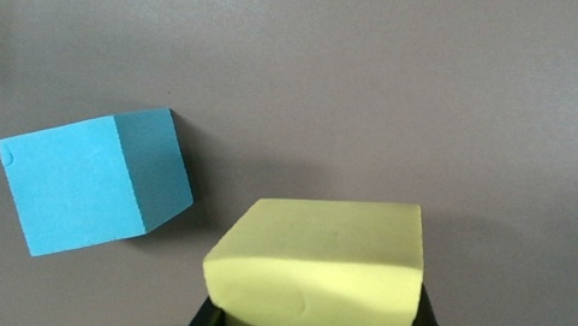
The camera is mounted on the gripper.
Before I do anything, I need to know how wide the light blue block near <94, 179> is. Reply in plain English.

Roughly 5.9 cm.

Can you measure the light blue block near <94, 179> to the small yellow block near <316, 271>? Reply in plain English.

Just about 14.6 cm.

